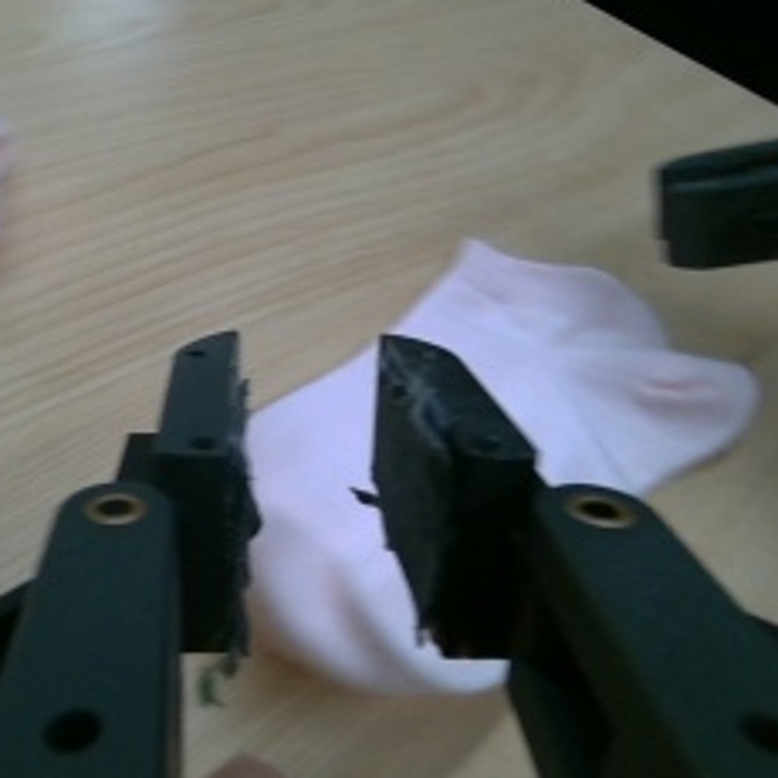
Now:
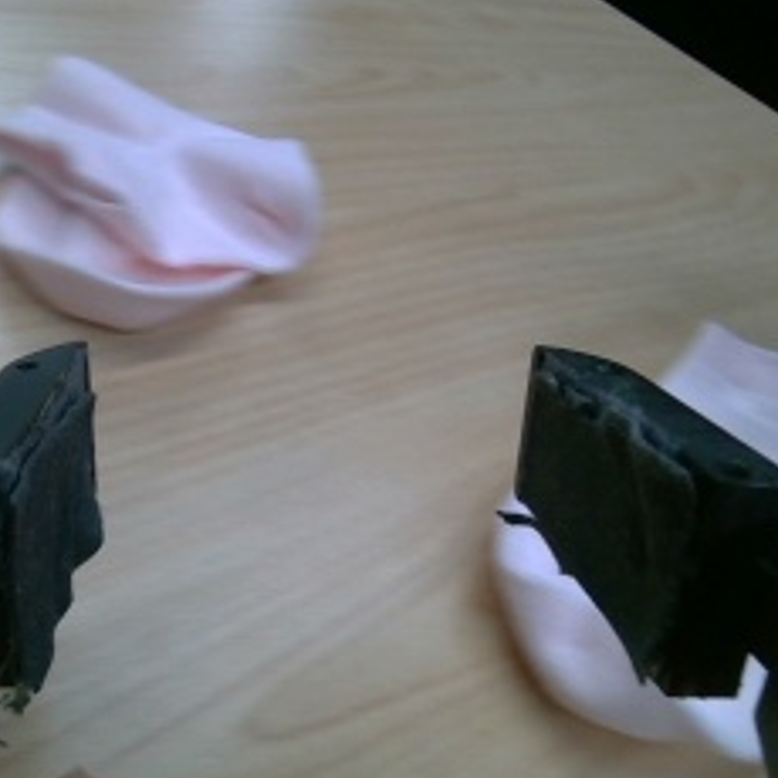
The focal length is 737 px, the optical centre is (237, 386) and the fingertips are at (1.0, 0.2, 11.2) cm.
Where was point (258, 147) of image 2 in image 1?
out of view
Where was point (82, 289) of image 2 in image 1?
out of view
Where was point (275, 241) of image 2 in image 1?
out of view
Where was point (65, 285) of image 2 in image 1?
out of view
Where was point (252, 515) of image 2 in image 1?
out of view
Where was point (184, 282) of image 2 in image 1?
out of view
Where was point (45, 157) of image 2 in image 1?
out of view
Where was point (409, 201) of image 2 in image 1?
[148, 159]
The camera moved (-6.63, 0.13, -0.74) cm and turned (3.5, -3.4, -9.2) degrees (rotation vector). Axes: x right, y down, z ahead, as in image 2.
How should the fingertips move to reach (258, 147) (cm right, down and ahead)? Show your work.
Match in image 1: out of view, so can't triangulate
Depth ≈ 21.4 cm
Right of the camera = (x - centre x) × depth / focal length = (258 - 237) × 21.4 / 737 = 0.6 cm
Down from the camera = (y - centre y) × depth / focal length = (147 - 386) × 21.4 / 737 = -6.9 cm
From the fingertips = (right, down, depth) - fingertips = (0.6, -6.9, 21.4) - (1.0, 0.2, 11.2) = (-0.4, -7.1, 10.2) cm
Would closing now pinch that exact spot? no
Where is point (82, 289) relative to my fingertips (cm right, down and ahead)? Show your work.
Match in image 1: out of view, so can't triangulate
Depth ≈ 17.4 cm
Right of the camera = (x - centre x) × depth / focal length = (82 - 237) × 17.4 / 737 = -3.7 cm
Down from the camera = (y - centre y) × depth / focal length = (289 - 386) × 17.4 / 737 = -2.3 cm
From the fingertips = (right, down, depth) - fingertips = (-3.7, -2.3, 17.4) - (1.0, 0.2, 11.2) = (-4.7, -2.5, 6.2) cm
Would closing now pinch that exact spot? no
